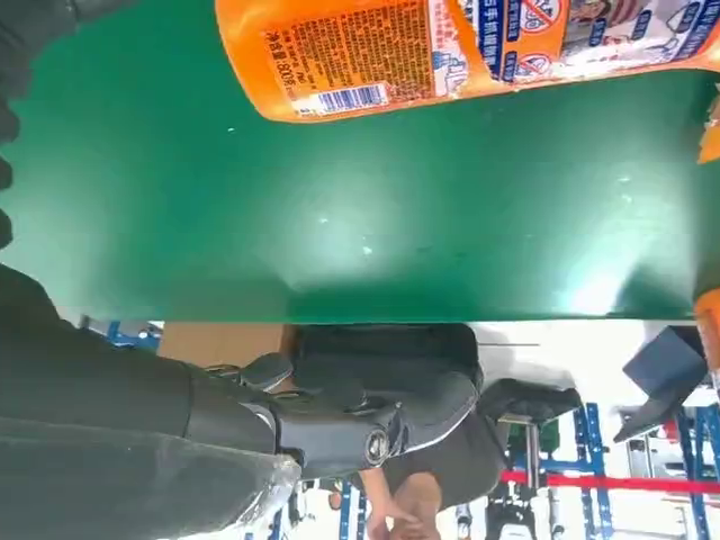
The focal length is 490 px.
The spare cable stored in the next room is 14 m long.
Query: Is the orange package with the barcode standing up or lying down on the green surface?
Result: It is lying down on its side.
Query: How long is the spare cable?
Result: The spare cable is 14 m long.
Query: How much distance separates the camera from the bottle near column 497, row 45? Reply in plain English.
Result: It's roughly 7.2 inches from the lens.
Query: hey which is further back, pixel column 205, row 41 or pixel column 279, row 59
Reply in plain English.
Result: That would be pixel column 205, row 41.
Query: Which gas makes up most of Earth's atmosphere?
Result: Nitrogen
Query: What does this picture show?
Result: A wrist-camera view of a green tabletop with an orange printed package on it, dark robot parts along the left, and a person and blue racks in the background.
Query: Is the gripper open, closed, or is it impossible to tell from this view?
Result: Can't tell from this view
